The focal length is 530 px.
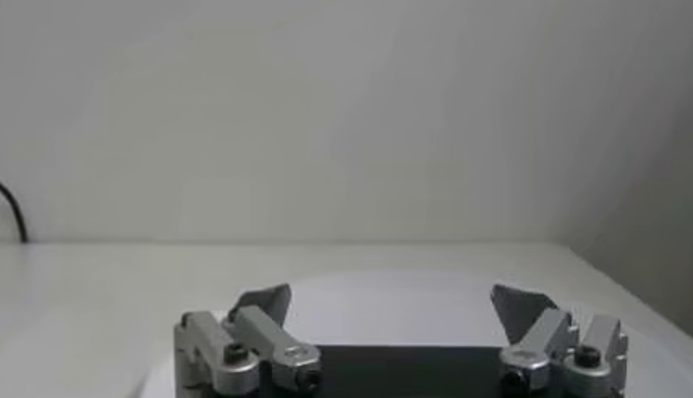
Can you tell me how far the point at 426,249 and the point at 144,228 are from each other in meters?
0.325

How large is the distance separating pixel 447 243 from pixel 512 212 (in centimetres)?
8.7

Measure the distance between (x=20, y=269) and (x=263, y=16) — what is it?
35.9 cm

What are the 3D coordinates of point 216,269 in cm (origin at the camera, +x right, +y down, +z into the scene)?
(-13.4, 7.2, 55.6)

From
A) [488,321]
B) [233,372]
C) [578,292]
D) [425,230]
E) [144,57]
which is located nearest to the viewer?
[233,372]

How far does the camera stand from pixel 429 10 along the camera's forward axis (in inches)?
22.43

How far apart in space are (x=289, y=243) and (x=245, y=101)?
0.173 meters

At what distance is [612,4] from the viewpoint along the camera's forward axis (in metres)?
0.578

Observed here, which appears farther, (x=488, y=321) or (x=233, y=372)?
(x=488, y=321)

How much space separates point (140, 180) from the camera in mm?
605

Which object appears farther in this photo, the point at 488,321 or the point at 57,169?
the point at 57,169

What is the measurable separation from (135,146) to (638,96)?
0.584 meters

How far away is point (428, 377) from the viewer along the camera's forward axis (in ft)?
0.491

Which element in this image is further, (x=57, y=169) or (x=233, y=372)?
(x=57, y=169)

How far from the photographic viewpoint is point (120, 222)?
2.023 feet

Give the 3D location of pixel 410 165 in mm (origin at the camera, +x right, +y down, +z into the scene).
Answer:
(75, -39, 615)

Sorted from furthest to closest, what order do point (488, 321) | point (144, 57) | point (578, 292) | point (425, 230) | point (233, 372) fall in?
point (425, 230) > point (144, 57) > point (578, 292) > point (488, 321) > point (233, 372)

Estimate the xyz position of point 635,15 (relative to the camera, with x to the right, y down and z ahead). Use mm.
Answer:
(332, -211, 582)

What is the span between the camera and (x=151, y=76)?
577 mm

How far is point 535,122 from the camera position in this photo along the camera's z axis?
0.608 metres

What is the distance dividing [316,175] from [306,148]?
0.034 metres

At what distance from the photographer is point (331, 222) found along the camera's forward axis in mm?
628

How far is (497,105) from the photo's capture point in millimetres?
601
